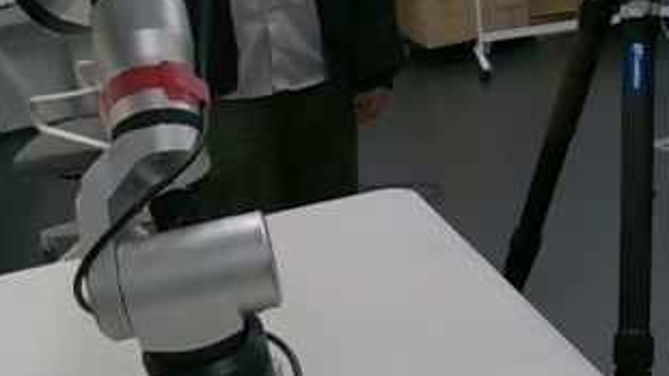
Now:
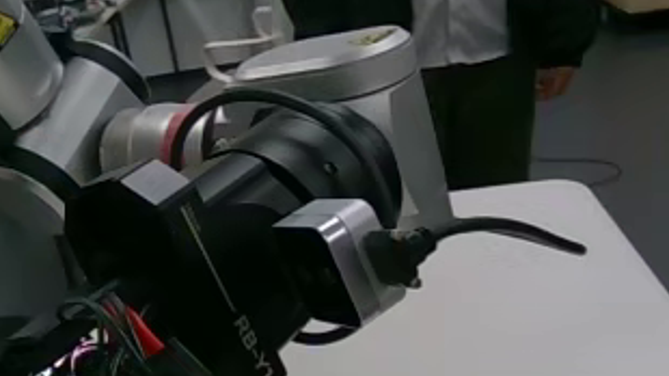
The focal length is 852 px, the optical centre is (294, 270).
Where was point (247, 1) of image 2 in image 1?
[64, 56]
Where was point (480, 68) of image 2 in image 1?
[303, 93]
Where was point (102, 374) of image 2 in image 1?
moved
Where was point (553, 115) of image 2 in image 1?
[373, 146]
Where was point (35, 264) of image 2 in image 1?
out of view
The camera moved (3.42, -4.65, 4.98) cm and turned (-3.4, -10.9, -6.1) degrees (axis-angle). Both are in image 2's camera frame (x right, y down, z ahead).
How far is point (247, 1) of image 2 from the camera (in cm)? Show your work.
Match in image 1: (64, 56)
Lens distortion: small
Without the rotation = (64, 56) rotated by (3.4, 10.9, 6.1) degrees = (255, -6)
Shift in x = 255 − 247 = 8 px, too small to triangulate
Estimated depth ≈ 477.6 cm
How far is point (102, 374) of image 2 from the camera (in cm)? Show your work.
Match in image 1: it moved, so can't triangulate
Estimated depth ≈ 30.9 cm
